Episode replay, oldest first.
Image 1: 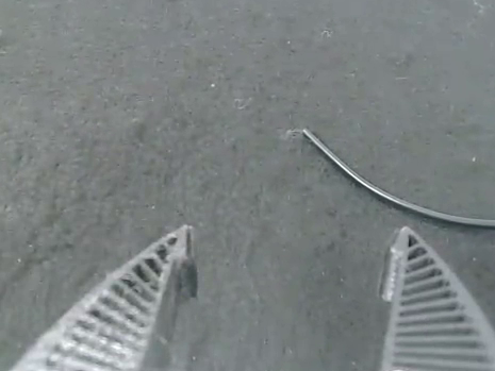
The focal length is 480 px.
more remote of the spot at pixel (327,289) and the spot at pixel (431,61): The spot at pixel (431,61).
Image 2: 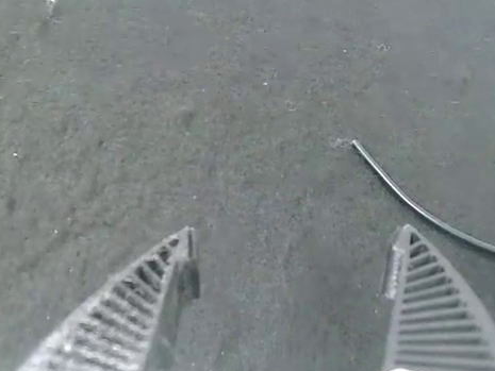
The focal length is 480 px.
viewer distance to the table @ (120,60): 24.8 cm.
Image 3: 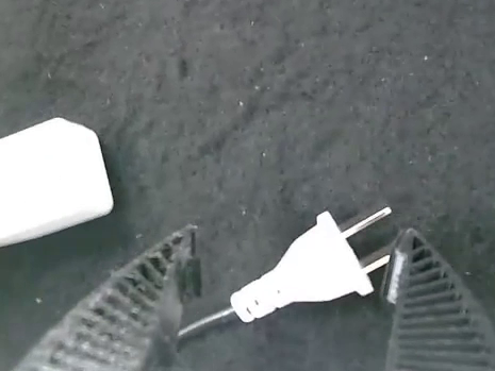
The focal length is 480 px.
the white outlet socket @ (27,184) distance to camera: 15.2 cm.
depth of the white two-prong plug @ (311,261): 13.9 cm.
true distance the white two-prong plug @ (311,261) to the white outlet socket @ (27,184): 9.2 cm.
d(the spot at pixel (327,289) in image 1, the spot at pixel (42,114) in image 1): 16.2 cm.
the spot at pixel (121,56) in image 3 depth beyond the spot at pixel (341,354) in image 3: 2.7 cm.
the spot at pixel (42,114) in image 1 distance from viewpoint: 24.0 cm.
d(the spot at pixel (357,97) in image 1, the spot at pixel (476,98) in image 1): 5.4 cm.
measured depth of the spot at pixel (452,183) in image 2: 21.3 cm.
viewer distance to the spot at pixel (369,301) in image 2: 18.8 cm.
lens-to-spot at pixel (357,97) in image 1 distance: 23.1 cm.
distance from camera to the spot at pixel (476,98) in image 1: 22.5 cm.
